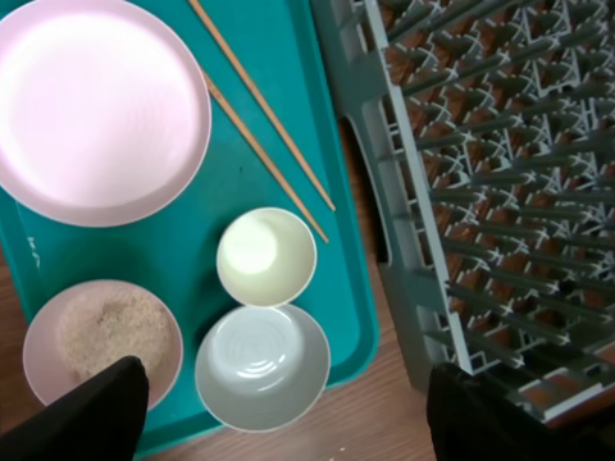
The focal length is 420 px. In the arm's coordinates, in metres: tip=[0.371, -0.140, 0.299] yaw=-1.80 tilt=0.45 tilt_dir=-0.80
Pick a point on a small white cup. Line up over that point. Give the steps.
Small white cup: at (267, 251)
Spot straight below the gripper: (206, 243)
Error right in the picture ≈ 0.042 m
Error up in the picture ≈ 0.002 m
Picture right, in the arm's axes = (cos(yaw), sin(yaw)) = (cos(-1.80), sin(-1.80)) = (-0.227, -0.974)
Picture up, in the arm's axes = (-sin(yaw), cos(yaw)) = (0.974, -0.227)
Move = error right · picture right + error up · picture up = 0.042 · (-0.227, -0.974) + 0.002 · (0.974, -0.227) = (-0.008, -0.041) m
Target = tip + move = (0.371, -0.140) + (-0.008, -0.041) = (0.363, -0.181) m
Distance to move = √((-0.008)² + (-0.041)²) = 0.042 m
Lined up to begin with (within 0.02 m)? 0.042 ≥ 0.02, so no
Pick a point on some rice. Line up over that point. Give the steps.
Rice: at (115, 327)
Spot straight below the gripper: (206, 243)
Error right in the picture ≈ -0.078 m
Error up in the picture ≈ -0.071 m
Picture right, in the arm's axes = (cos(yaw), sin(yaw)) = (cos(-1.80), sin(-1.80)) = (-0.227, -0.974)
Picture up, in the arm's axes = (-sin(yaw), cos(yaw)) = (0.974, -0.227)
Move = error right · picture right + error up · picture up = -0.078 · (-0.227, -0.974) + (-0.071) · (0.974, -0.227) = (-0.051, 0.092) m
Target = tip + move = (0.371, -0.140) + (-0.051, 0.092) = (0.320, -0.048) m
Distance to move = √((-0.051)² + 0.092²) = 0.105 m
Lined up to begin with (within 0.02 m)? 0.105 ≥ 0.02, so no
